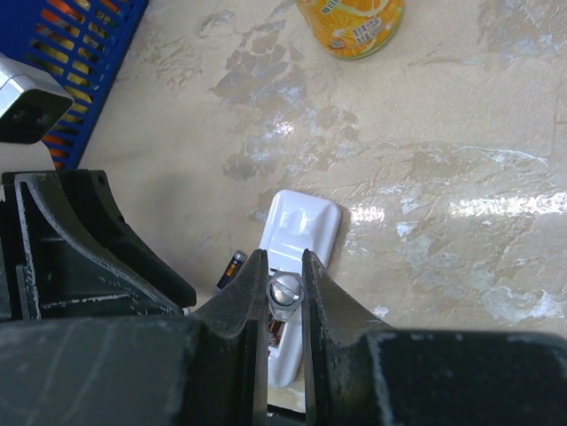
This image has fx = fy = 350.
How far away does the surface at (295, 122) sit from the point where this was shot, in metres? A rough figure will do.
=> 0.28 metres
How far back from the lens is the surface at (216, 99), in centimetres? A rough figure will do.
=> 33 centimetres
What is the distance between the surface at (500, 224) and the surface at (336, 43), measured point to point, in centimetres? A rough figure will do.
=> 16 centimetres
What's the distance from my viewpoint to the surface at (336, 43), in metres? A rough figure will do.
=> 0.24 metres
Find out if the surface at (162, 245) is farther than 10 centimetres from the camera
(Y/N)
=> Y
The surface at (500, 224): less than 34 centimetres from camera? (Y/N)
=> Y
